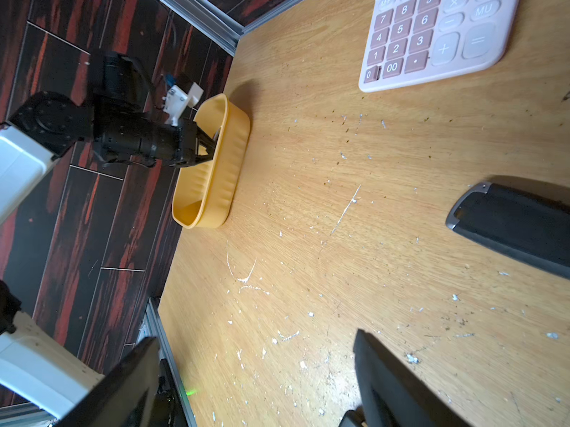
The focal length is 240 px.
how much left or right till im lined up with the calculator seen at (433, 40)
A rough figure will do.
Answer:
Centering the tool tip on the calculator seen at (433, 40) calls for a sideways translation of 16 cm to the right.
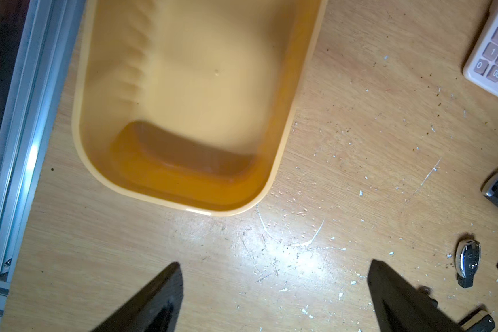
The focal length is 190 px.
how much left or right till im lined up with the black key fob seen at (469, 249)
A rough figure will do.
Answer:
Centering the tool tip on the black key fob seen at (469, 249) calls for a sideways translation of 31 cm to the right.
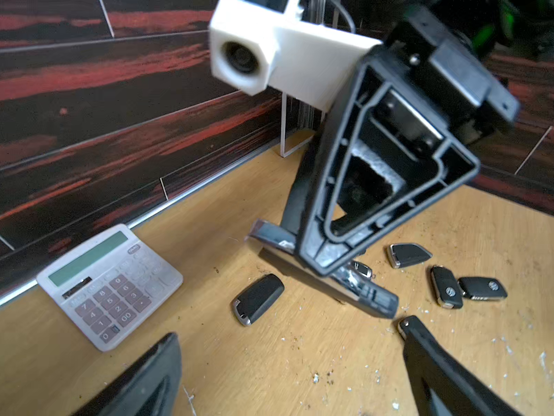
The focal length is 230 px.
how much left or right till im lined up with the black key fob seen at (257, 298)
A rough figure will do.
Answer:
Centering the tool tip on the black key fob seen at (257, 298) calls for a sideways translation of 4 cm to the left.
